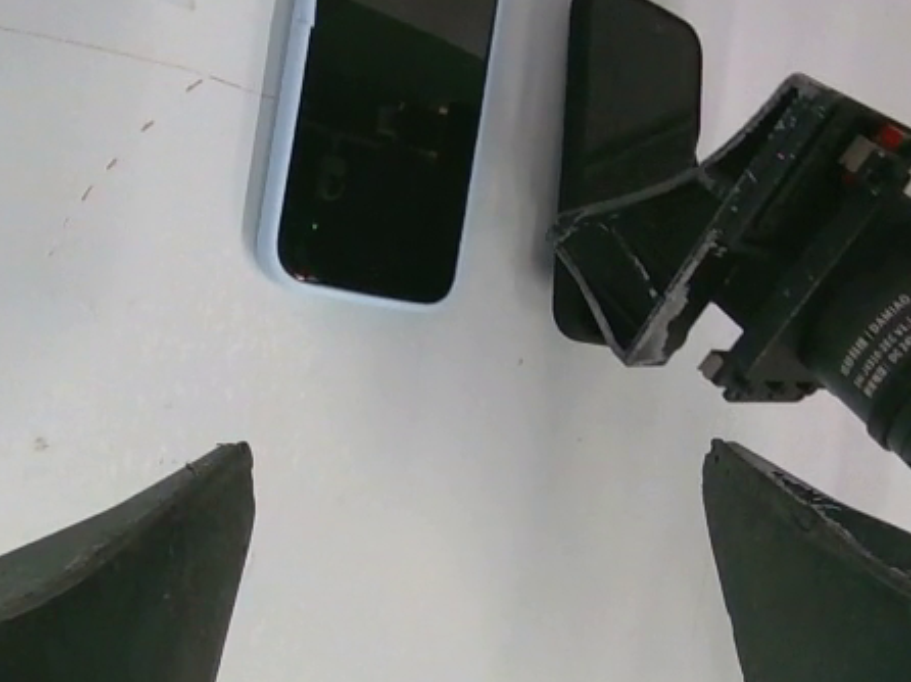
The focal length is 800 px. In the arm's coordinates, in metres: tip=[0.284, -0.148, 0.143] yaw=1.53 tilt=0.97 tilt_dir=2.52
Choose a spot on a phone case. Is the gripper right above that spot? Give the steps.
Phone case: at (280, 78)
Where the gripper would land: (222, 389)
Offset right in the picture ≈ 0.022 m
Offset up in the picture ≈ 0.098 m
Picture right, in the arm's axes = (cos(yaw), sin(yaw)) = (cos(1.53), sin(1.53)) = (0.041, 0.999)
Picture up, in the arm's axes = (-sin(yaw), cos(yaw)) = (-0.999, 0.041)
Move = offset right * picture right + offset up * picture up = 0.022 * (0.041, 0.999) + 0.098 * (-0.999, 0.041) = (-0.097, 0.026) m
New position = tip + move = (0.284, -0.148) + (-0.097, 0.026) = (0.187, -0.122) m
Distance to move = sqrt((-0.097)^2 + 0.026^2) = 0.100 m
Lined up (within 0.02 m)? 0.100 >= 0.02, so no
